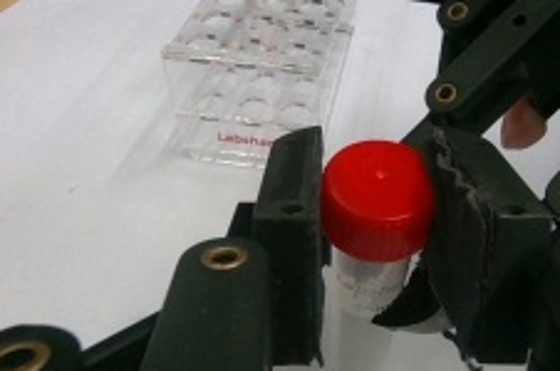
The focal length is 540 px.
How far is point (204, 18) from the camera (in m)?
0.293
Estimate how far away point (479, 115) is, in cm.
13.2
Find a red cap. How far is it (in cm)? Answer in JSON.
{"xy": [375, 176], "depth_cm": 9.0}
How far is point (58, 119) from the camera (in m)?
0.335
